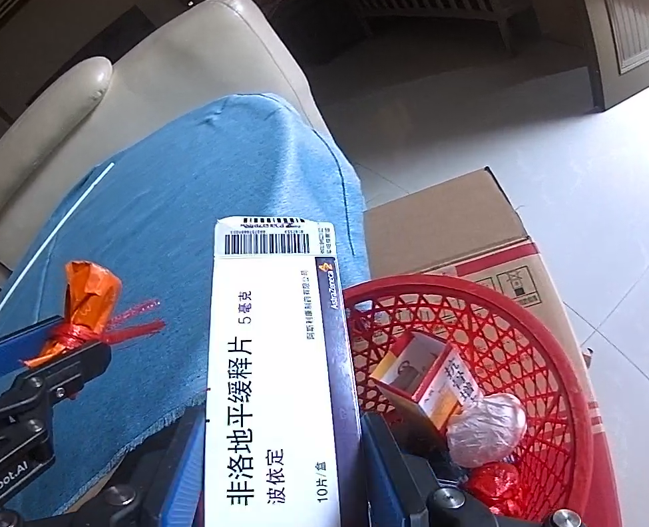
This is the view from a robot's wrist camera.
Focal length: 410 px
The surface at (27, 198) closer than the surface at (326, 509)? True or false?
False
The surface at (589, 444) closer than the surface at (234, 466)? True or false?
False
The surface at (466, 229) closer than the surface at (44, 183)? True or false?
True
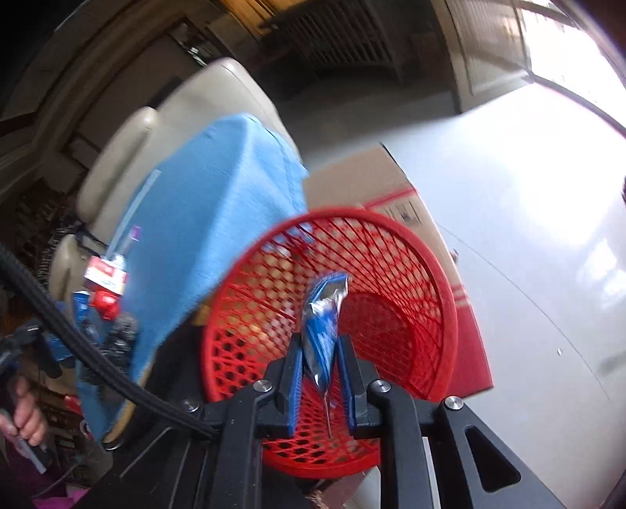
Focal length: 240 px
The surface at (507, 199) closer than the surface at (232, 391)? True or false?
False
The surface at (164, 193) closer than the surface at (382, 75)? True or false?
True
The surface at (224, 91) closer than the surface at (520, 282)? True or false?
False
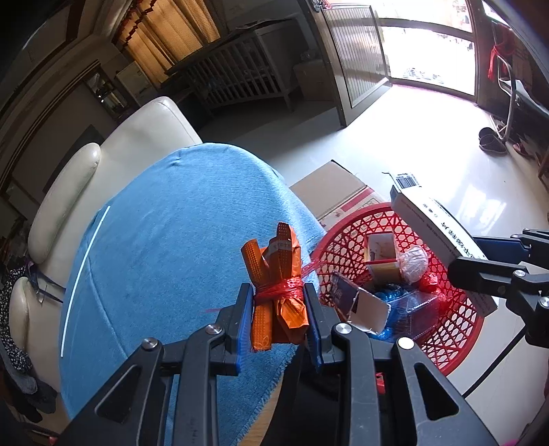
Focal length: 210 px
The surface at (183, 239) closer than the surface at (101, 193)? True or false?
True
The surface at (274, 159) closer than the surface at (119, 191)? True or false?
False
The surface at (291, 103) closer than the surface at (146, 165)? True or false?
False
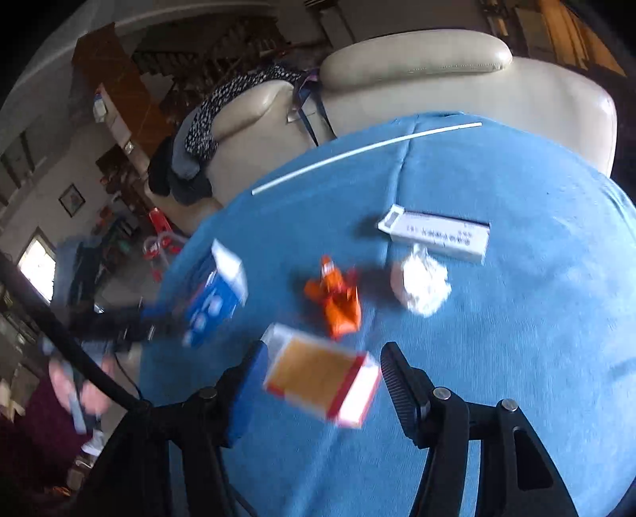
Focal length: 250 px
The surface at (113, 277) closer than the surface at (160, 253)? True or false?
False
The surface at (329, 222) closer than the surface at (391, 226)? True or false?
False
The surface at (228, 86) closer than the surface at (240, 385)? True or false?
False
